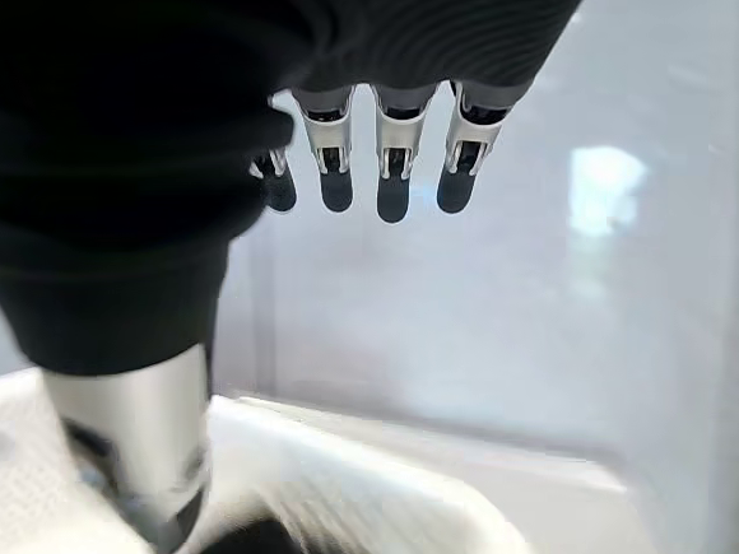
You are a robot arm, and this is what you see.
How far back from the surface at (150, 457) is the surface at (395, 321) along the optical axis?
Roughly 19.9 inches.
How far back from the surface at (165, 476) is the surface at (720, 341) along the optical axis?
Roughly 15.8 inches.
How far back from the surface at (469, 490) is the surface at (289, 376) along the optical axis?
Roughly 14.6 inches.
Estimate how far from the lens the surface at (198, 364) is.
It's roughly 3.0 inches from the lens.
Distance of the surface at (720, 341) relative to the surface at (150, 457)?
Straight line: 24.3 inches.
